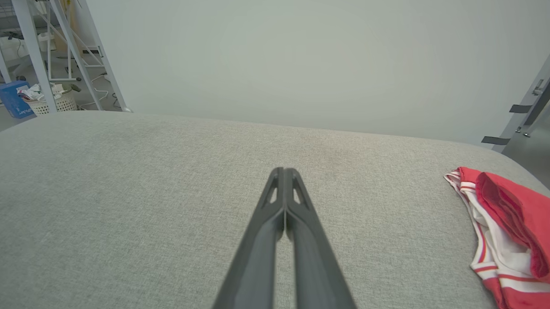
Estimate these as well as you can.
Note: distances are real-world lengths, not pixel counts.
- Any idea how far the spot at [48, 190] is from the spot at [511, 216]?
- 22.4 in or so.
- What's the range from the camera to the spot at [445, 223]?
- Roughly 10.1 in.
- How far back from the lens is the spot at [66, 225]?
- Maybe 9.9 in.
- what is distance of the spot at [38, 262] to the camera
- Its depth is about 8.7 in.
